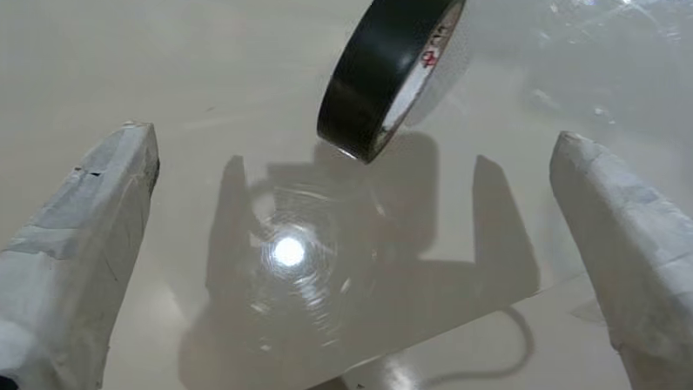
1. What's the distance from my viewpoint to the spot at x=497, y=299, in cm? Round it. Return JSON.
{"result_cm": 24}
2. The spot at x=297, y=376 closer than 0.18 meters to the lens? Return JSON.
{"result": false}
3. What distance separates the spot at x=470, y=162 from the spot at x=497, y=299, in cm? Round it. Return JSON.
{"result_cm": 6}
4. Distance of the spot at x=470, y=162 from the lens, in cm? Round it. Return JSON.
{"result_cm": 24}
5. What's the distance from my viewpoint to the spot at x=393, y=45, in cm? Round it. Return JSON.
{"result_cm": 17}
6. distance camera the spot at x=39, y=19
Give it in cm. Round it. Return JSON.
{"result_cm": 27}
